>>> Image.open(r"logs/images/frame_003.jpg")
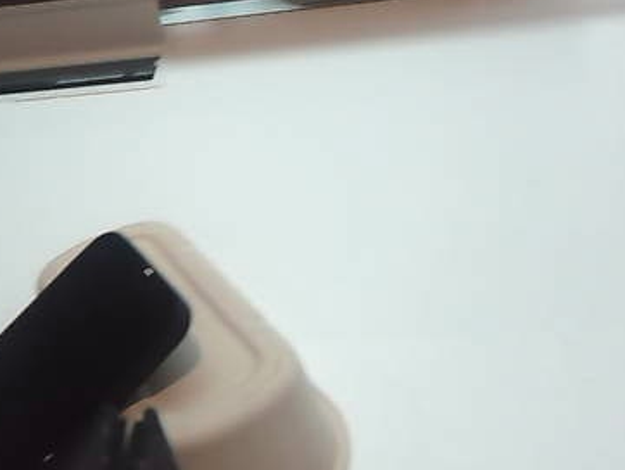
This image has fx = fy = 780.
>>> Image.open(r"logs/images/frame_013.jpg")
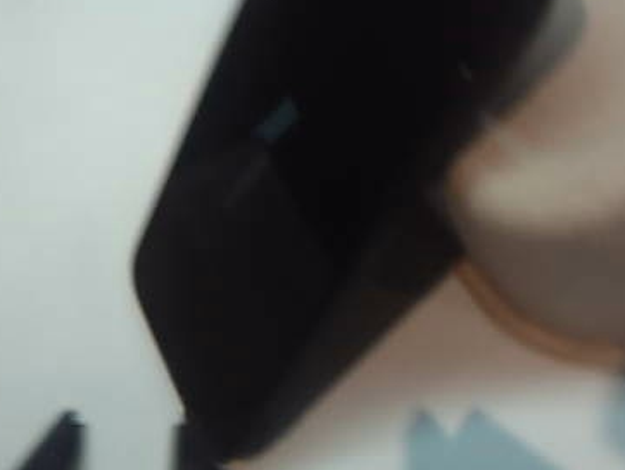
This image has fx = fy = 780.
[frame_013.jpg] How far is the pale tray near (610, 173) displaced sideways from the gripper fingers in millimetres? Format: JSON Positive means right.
{"right_mm": 82}
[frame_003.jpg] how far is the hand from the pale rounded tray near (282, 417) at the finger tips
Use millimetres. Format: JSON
{"value_mm": 233}
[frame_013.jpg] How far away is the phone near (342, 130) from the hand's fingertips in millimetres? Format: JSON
{"value_mm": 94}
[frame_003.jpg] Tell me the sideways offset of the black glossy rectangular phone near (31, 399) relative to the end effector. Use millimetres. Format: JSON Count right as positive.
{"right_mm": -64}
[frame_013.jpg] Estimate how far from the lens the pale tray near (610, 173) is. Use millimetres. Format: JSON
{"value_mm": 144}
